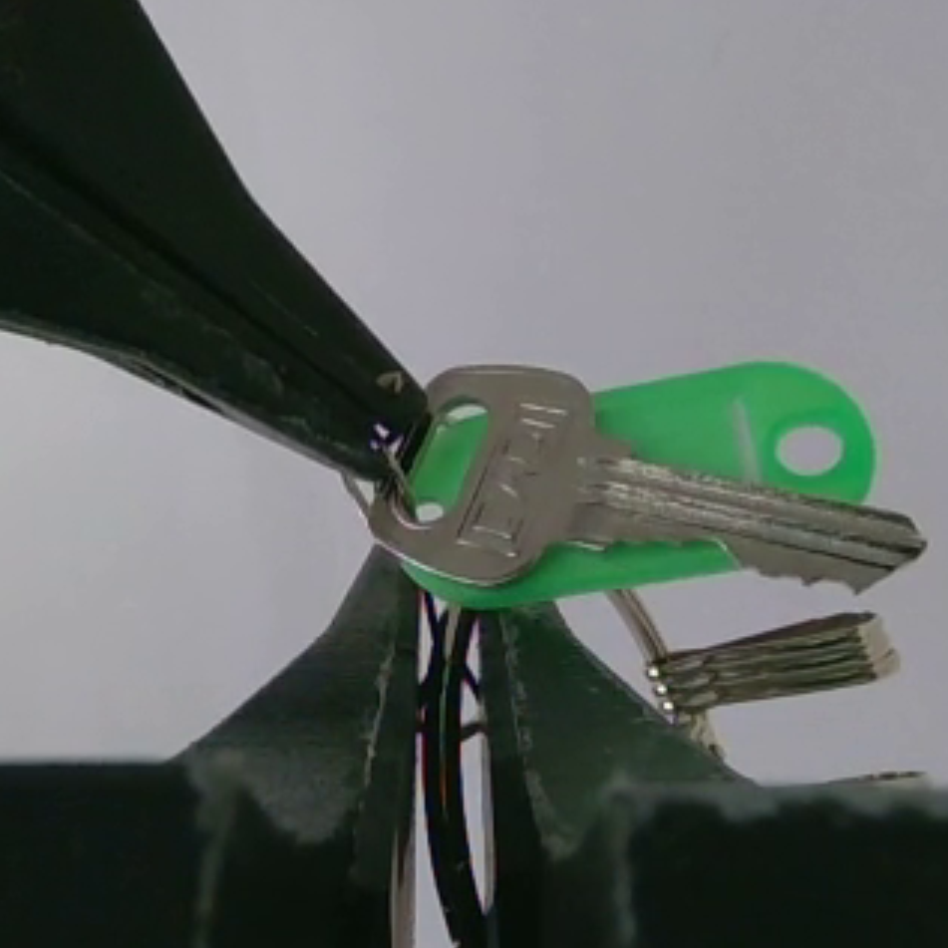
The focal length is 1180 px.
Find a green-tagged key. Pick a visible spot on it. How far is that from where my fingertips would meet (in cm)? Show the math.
Where the fingertips would meet: pixel (465, 552), depth: about 14.9 cm
Green-tagged key: pixel (554, 488), depth: about 11.8 cm
Ahead = object depth - fingertip depth = 11.8 - 14.9 = -3.1 cm
Right of the fingertips: about 0.9 cm
Down from the fingertips: about -1.0 cm
Distance = sqrt(ahead^2 + right^2 + down^2) = sqrt((-3.1)^2 + 0.9^2 + (-1.0)^2) = 3.4 cm
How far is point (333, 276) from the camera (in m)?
0.732
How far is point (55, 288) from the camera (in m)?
0.106
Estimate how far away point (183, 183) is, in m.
0.110
